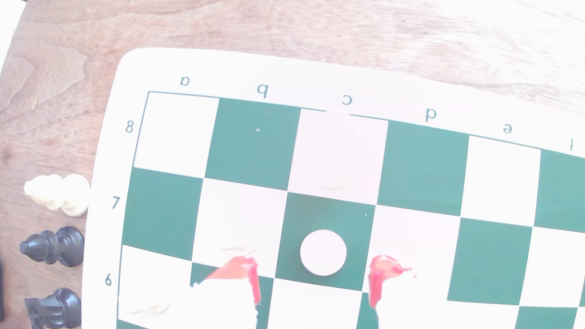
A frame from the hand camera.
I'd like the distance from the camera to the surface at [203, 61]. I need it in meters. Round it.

0.20 meters

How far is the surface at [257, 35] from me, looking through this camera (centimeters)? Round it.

20 centimeters

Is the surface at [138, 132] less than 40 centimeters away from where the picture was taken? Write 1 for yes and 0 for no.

1

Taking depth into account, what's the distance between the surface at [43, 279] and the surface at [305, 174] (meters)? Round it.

0.16 meters

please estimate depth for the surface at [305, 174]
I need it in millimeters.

189 millimeters

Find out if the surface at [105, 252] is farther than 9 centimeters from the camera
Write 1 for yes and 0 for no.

1

